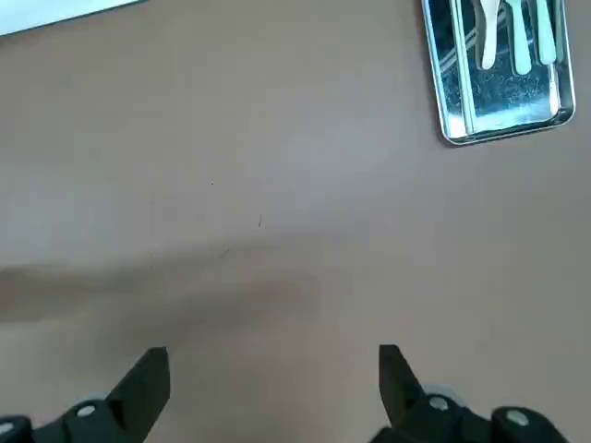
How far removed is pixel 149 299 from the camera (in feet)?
1.951

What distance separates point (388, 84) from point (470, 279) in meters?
0.338

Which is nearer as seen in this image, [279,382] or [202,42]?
[202,42]

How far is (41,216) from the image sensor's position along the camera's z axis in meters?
0.589

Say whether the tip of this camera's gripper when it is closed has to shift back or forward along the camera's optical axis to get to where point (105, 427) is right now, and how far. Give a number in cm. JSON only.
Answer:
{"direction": "back", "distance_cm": 6.6}

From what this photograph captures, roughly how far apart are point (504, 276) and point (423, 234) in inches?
5.87

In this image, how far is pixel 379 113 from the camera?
56.2cm

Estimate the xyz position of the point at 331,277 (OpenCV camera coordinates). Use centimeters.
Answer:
(5.7, 8.8, 58.3)

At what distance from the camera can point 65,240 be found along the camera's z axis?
591mm

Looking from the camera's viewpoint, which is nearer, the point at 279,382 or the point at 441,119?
the point at 441,119

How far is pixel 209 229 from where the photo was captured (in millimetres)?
583

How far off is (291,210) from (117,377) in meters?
0.411

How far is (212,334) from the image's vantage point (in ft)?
1.955

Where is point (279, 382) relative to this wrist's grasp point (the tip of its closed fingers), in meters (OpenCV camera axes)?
(-0.021, 0.214, 0.443)

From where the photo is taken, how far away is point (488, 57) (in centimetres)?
54.7

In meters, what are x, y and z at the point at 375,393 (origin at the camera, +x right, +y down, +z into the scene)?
(0.131, 0.285, 0.594)

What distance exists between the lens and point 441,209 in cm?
57.0

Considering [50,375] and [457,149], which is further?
[50,375]

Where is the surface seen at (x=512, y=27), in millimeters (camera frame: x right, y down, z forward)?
(332, -301, 544)

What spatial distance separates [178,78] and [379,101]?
1.053ft

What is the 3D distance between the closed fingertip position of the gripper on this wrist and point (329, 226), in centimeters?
42.9

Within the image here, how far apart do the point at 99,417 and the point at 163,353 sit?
0.130ft

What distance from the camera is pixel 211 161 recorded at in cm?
57.5

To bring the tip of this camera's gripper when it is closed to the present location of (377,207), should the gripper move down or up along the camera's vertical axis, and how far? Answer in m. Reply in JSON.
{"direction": "up", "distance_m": 0.080}

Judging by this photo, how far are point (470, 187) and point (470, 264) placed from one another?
123mm
